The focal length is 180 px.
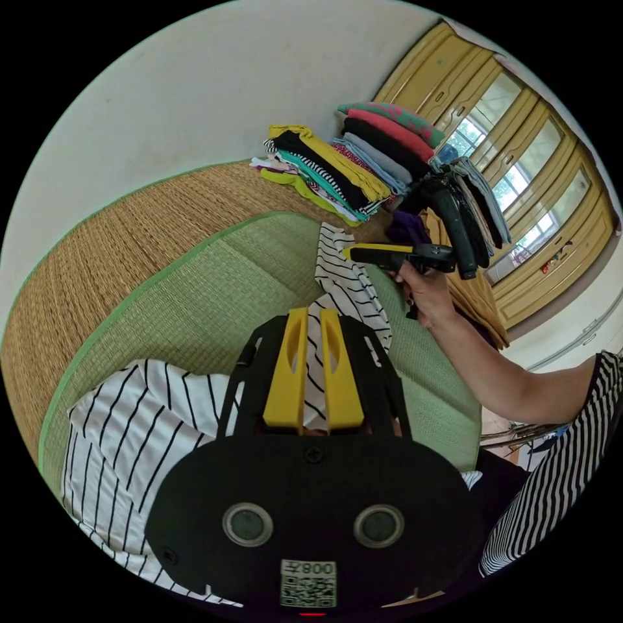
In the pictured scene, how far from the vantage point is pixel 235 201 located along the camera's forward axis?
1.189ft

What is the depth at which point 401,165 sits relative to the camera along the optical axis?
1.931 ft

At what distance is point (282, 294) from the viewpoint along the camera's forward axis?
291 mm

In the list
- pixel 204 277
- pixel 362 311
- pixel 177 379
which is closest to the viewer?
pixel 177 379

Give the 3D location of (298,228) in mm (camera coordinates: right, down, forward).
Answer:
(-35, -203, 390)

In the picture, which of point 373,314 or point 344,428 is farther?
point 373,314

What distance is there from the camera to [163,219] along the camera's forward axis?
259mm

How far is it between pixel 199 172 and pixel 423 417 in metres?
0.825

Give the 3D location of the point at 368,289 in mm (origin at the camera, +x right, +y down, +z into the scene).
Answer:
(115, -60, 377)

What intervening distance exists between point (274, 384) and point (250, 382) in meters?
0.011

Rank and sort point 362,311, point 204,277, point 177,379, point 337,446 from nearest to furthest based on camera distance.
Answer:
point 337,446, point 177,379, point 204,277, point 362,311

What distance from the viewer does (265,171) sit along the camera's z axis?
448 mm

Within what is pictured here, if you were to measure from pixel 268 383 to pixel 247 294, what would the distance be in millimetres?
218

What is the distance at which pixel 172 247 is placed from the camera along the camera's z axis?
0.809 feet

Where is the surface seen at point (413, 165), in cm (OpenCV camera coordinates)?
(44.7, -68.0, 57.7)

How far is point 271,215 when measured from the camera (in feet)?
1.244

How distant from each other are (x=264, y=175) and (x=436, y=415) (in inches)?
30.57

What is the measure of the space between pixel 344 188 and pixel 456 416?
24.94 inches

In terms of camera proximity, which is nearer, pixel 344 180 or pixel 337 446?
pixel 337 446

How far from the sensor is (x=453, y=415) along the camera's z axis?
319mm

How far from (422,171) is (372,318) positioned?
81.3 cm

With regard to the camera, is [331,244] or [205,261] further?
[331,244]

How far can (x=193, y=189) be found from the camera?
32.6cm
